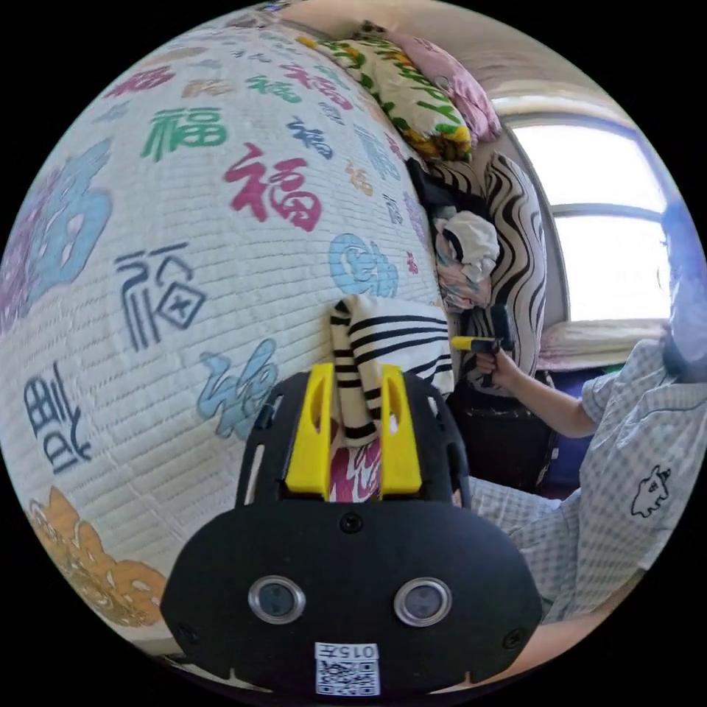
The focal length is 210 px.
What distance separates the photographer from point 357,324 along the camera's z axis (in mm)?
183

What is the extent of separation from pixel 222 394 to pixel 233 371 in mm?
17

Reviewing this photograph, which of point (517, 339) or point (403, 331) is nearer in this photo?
point (403, 331)

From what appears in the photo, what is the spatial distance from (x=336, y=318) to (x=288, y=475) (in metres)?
0.148

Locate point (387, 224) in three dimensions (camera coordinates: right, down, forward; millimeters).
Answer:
(48, -211, 276)

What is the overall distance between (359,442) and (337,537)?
16.0cm

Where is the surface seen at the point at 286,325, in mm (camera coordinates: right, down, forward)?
(-54, -27, 153)

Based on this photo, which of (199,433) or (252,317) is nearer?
(199,433)

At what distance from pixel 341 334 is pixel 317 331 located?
24 mm

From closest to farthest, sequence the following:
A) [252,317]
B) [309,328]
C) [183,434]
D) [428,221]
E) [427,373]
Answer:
[183,434] → [252,317] → [309,328] → [427,373] → [428,221]

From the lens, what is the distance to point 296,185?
153 millimetres

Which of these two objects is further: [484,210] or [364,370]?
[484,210]

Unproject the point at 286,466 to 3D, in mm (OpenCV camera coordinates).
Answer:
(-25, 37, 66)

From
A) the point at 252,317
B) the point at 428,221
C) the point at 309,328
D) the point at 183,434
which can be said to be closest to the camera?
the point at 183,434

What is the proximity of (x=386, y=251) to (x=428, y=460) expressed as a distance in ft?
0.916

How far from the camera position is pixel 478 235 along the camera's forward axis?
398mm

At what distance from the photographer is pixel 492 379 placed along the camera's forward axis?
44.8cm

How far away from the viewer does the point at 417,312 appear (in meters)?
0.240

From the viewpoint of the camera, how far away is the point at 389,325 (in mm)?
198

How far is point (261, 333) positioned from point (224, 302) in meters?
0.034

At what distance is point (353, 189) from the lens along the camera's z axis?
0.217m

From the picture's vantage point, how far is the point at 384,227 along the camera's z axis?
0.885 feet

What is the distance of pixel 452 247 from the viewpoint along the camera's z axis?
1.402 ft
